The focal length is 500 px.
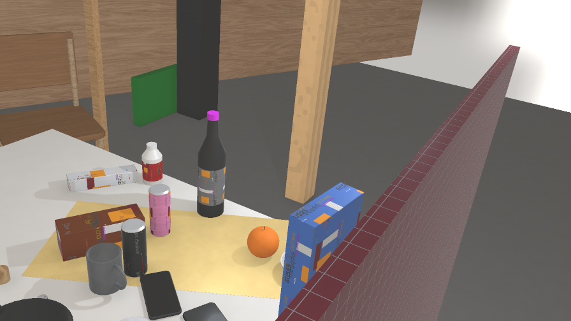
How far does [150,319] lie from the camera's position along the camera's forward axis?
1.052 meters

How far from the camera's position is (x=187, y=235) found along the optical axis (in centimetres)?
132.6

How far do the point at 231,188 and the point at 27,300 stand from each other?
202.7cm

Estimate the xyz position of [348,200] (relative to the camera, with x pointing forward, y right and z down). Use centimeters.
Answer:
(91.0, 11.5, 7.2)

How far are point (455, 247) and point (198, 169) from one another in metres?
0.681

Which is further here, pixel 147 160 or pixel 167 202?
pixel 147 160

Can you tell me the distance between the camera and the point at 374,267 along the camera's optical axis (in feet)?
1.227

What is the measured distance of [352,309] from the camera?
0.349m

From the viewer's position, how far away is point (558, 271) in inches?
99.82

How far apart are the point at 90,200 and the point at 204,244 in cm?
38.2

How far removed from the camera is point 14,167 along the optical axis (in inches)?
61.23

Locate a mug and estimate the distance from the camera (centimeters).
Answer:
[107,272], 108.0 centimeters

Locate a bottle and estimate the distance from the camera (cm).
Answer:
(151, 165), 149.9 cm

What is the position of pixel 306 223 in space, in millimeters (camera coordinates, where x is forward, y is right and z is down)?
(833, 34, 104)

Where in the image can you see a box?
(102, 178)

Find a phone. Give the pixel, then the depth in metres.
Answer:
[160,295], 1.109 metres

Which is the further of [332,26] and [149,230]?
[332,26]

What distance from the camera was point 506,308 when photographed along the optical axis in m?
2.256

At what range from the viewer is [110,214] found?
1.250 m

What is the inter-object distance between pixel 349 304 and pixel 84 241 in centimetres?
100.7
